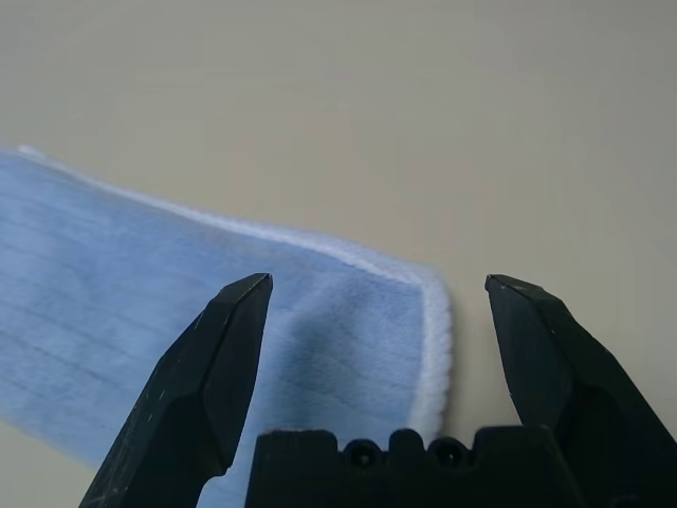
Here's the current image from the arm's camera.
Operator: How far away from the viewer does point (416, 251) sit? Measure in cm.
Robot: 18.5cm.
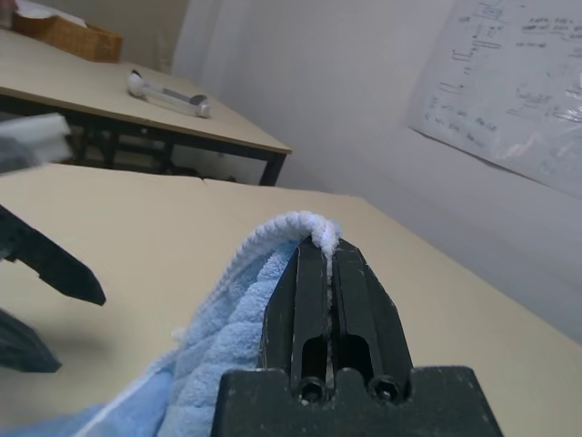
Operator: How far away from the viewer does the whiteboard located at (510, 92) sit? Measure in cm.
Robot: 116.9cm.
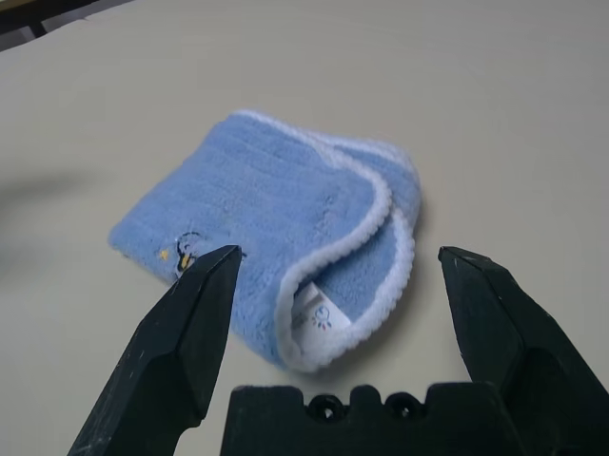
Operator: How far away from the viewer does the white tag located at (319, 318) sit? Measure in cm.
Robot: 16.5cm.
